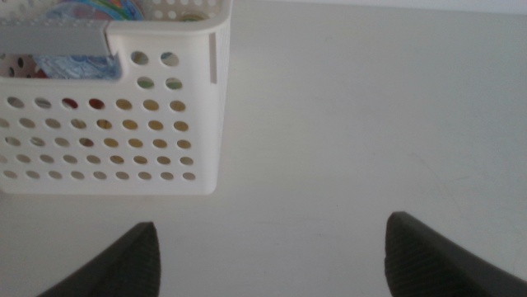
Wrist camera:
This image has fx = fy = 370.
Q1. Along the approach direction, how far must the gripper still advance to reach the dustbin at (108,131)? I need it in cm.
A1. 11.4 cm from the fingertips.

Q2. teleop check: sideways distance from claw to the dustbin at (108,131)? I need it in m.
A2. Just about 0.097 m to the left.

